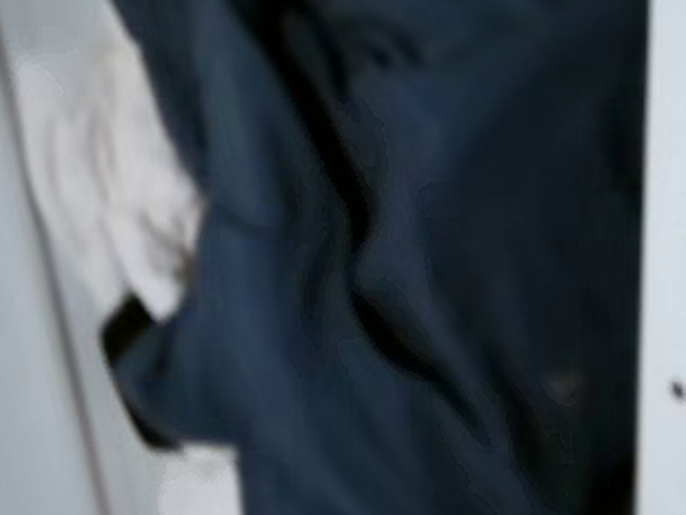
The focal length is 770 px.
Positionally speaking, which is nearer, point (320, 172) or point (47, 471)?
point (320, 172)

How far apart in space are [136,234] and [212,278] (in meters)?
0.527

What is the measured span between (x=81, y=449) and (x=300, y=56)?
981mm

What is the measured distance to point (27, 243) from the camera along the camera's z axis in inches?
50.07

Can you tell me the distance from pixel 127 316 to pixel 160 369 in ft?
0.918

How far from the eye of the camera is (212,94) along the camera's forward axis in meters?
0.627

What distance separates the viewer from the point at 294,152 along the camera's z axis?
0.572 m

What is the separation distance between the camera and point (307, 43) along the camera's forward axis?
0.574 m

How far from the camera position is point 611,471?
18.83 inches

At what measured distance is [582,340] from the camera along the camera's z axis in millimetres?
437

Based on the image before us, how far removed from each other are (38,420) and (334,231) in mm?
952

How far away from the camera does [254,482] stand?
0.719 meters

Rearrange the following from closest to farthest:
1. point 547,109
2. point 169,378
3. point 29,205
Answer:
point 547,109 → point 169,378 → point 29,205

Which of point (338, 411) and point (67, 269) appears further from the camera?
point (67, 269)

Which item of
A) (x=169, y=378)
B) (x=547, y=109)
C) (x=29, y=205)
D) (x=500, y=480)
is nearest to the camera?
(x=547, y=109)

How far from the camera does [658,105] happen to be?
0.274 meters

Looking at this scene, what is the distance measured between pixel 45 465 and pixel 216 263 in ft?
2.787

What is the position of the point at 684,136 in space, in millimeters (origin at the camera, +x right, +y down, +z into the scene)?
(123, -44, 266)

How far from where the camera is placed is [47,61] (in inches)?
46.33

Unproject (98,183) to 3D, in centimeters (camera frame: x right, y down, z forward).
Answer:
(-36.0, -11.2, 119.2)

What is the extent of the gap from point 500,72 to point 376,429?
0.258m

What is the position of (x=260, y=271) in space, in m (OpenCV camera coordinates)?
(-0.061, 0.011, 0.592)

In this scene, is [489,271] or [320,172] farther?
[320,172]
